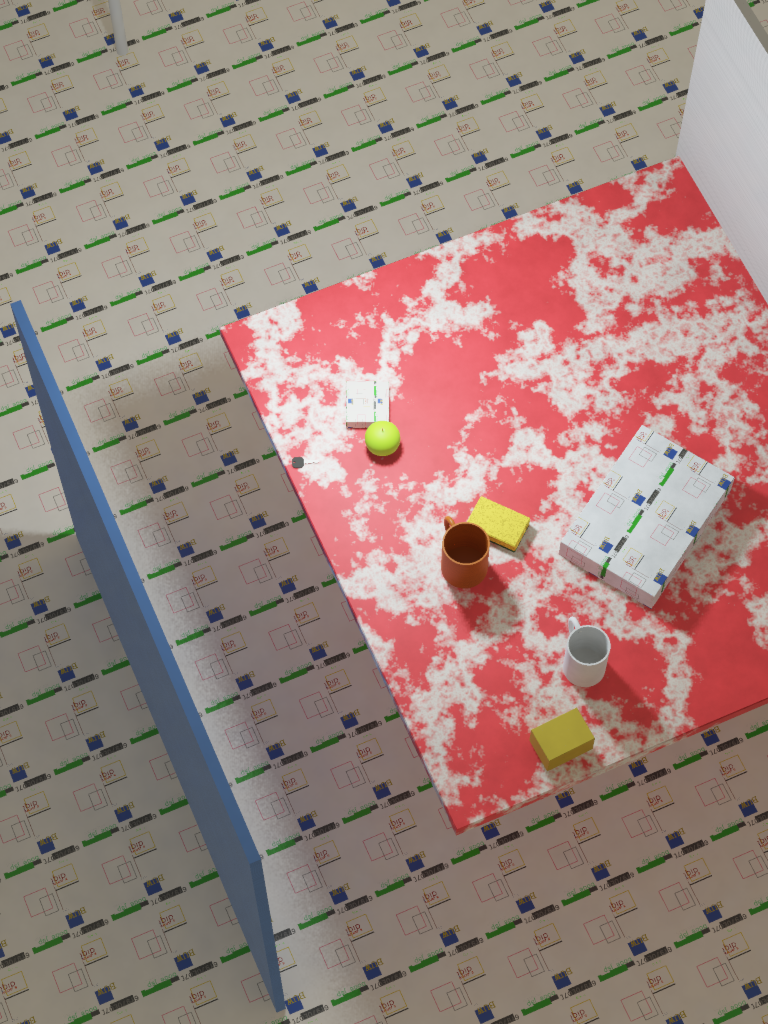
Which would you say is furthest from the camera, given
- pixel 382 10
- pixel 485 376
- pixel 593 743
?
pixel 382 10

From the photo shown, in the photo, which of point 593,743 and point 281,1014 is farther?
point 281,1014

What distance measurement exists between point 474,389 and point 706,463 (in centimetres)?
46.7

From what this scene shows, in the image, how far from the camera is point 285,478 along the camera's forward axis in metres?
5.01

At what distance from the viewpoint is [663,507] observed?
13.733 ft

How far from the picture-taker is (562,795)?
468.8 cm

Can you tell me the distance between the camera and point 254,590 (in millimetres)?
4891

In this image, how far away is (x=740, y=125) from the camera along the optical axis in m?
4.24

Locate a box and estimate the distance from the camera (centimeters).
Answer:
[562,739], 399.0 centimeters

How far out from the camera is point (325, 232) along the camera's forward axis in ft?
17.35

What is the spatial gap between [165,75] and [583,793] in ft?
6.67

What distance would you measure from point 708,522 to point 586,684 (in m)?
0.40

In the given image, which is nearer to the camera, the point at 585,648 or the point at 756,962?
the point at 585,648

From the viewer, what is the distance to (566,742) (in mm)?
3988

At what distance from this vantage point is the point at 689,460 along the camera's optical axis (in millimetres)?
4228

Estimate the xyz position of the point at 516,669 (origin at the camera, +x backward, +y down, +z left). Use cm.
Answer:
(-410.7, 28.3, -23.8)

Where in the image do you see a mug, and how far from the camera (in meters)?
[464, 553], 4.203 meters

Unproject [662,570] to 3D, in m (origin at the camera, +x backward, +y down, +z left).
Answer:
(-4.130, 0.106, -0.503)

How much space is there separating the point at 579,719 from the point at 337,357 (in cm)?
87.7
